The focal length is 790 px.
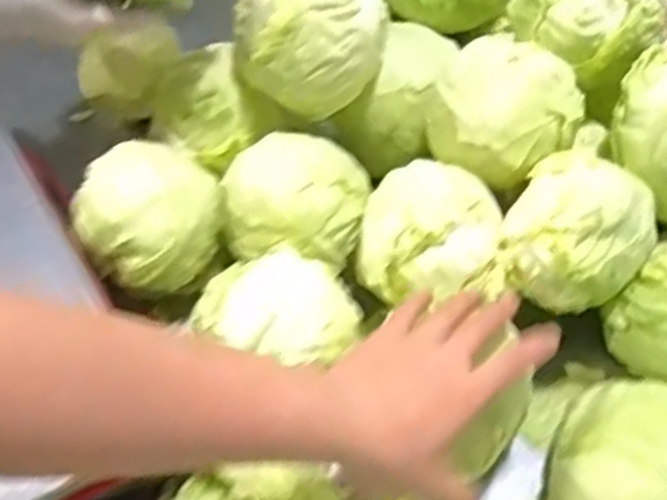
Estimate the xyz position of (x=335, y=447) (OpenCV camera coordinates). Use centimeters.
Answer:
(0.1, 9.9, 39.3)

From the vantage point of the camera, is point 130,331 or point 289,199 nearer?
point 130,331

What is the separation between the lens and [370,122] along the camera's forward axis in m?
0.652

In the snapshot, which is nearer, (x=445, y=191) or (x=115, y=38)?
(x=445, y=191)

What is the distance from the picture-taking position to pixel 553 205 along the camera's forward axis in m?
0.533

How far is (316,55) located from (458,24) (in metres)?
0.160

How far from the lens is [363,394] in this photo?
1.359 feet

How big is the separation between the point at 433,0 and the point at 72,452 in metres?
0.482

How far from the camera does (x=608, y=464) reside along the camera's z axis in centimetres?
48.9

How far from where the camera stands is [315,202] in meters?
0.577

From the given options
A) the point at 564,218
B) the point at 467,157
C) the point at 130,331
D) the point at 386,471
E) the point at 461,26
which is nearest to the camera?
the point at 130,331

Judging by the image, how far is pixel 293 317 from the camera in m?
0.515

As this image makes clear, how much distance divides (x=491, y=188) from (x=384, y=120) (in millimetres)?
113

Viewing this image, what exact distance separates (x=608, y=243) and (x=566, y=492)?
164 mm

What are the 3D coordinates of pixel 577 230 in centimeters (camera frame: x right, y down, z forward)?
(16.0, -1.3, 52.1)

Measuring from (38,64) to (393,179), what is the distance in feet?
1.149

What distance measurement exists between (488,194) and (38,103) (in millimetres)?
418

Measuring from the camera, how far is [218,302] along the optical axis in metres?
0.517

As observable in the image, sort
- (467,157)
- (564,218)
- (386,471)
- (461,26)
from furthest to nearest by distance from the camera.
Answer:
(461,26)
(467,157)
(564,218)
(386,471)

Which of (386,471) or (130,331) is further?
(386,471)

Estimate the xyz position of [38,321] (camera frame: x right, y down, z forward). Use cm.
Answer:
(-11.1, 2.7, 29.4)

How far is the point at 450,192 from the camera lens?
58.7 cm

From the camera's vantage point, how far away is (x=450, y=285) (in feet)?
1.838
